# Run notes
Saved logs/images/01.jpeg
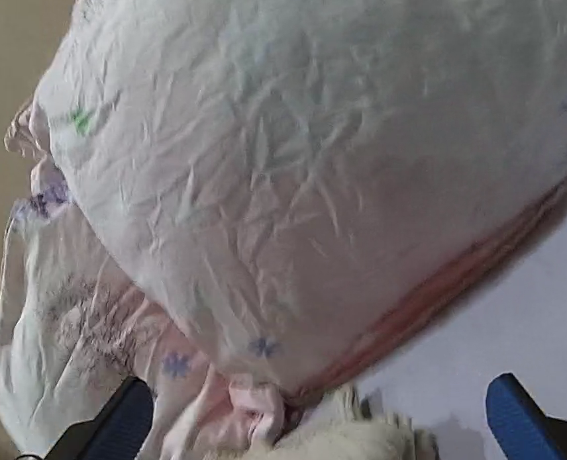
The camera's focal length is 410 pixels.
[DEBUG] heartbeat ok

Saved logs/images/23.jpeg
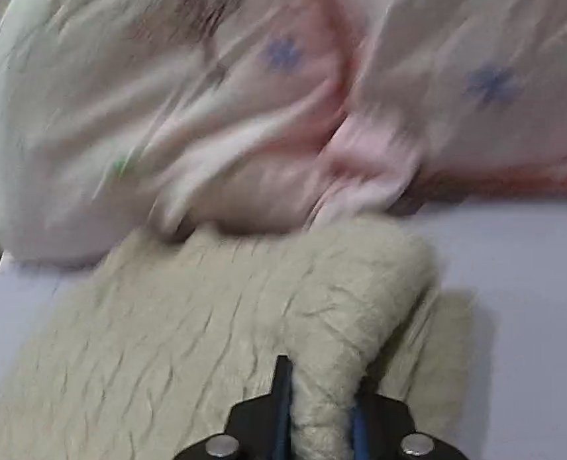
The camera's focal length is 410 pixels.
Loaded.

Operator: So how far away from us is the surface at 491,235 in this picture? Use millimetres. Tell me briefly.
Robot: Looks like 184 millimeters.
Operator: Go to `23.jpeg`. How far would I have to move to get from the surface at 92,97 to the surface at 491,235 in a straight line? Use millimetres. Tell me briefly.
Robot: Estimated: 265 millimeters.
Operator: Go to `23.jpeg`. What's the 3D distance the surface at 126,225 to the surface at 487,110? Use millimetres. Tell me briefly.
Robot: That's roughly 262 millimeters.
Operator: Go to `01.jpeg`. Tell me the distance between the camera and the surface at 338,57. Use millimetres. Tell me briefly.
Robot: Depth: 171 millimeters.
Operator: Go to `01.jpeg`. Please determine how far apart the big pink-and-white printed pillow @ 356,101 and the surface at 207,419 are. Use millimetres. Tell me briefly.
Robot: It comes to 298 millimeters.
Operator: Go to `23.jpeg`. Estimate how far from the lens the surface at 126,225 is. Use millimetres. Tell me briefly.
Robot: Around 304 millimeters.
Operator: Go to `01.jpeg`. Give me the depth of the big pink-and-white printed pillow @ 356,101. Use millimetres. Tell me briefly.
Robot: 177 millimeters.
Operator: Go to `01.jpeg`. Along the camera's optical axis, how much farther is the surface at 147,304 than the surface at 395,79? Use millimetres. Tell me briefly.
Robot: About 180 millimeters further away.
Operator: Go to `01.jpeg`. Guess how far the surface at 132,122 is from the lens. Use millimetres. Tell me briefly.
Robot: Approximately 220 millimeters.
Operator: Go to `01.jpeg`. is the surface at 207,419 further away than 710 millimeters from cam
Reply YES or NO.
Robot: NO.
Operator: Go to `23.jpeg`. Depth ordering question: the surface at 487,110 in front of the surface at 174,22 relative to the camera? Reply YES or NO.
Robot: YES.
